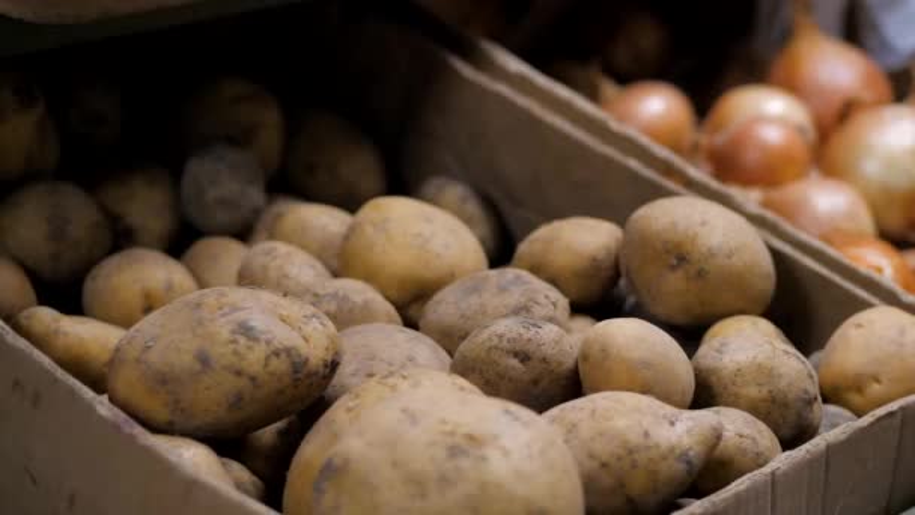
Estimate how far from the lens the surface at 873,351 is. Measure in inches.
38.6 in

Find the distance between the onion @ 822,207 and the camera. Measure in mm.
1217 mm

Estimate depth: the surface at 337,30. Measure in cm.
125.9 cm

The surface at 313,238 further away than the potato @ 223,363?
Yes

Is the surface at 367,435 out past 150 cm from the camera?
No

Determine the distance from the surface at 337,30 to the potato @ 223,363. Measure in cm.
42.7 cm

